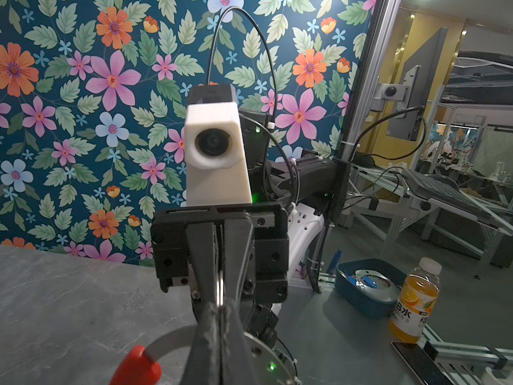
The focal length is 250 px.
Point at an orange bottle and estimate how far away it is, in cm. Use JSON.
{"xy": [421, 289], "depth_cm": 58.9}
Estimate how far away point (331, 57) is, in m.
0.66
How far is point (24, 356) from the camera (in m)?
0.44
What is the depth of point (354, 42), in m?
0.65
